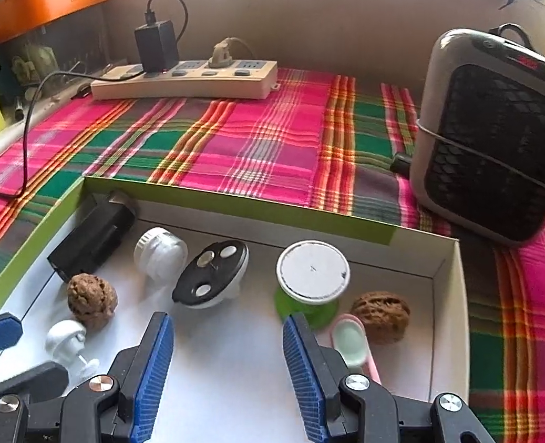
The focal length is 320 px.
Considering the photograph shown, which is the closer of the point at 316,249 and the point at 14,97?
the point at 316,249

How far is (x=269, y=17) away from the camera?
0.44 m

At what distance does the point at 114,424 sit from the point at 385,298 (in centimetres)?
12.5

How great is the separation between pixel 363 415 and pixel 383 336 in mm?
77

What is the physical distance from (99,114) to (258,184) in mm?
261

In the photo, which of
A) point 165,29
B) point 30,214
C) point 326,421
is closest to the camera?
point 326,421

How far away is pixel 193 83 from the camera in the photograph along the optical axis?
0.35m

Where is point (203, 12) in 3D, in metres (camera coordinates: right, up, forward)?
(-0.103, 0.355, 0.455)

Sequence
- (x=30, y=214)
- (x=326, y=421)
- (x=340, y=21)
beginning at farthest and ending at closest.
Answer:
1. (x=340, y=21)
2. (x=30, y=214)
3. (x=326, y=421)

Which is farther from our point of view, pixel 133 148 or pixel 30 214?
pixel 133 148

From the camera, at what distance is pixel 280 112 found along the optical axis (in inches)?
12.98

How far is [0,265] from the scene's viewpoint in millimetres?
184

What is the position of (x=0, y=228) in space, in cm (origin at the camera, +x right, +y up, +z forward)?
(-23.8, -0.3, 21.2)

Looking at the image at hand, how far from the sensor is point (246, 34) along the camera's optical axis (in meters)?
0.47

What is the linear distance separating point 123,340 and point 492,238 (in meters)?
0.25

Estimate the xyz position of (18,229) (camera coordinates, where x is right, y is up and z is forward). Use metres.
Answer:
(-0.211, -0.004, 0.210)

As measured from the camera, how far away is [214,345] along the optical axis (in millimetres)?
152

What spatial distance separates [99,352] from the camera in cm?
14.4

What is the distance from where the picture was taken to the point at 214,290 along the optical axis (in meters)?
0.15

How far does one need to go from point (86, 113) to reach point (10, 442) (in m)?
0.42

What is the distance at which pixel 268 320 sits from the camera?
162 mm

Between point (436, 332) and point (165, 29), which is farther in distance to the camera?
point (165, 29)

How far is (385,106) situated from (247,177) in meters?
0.21
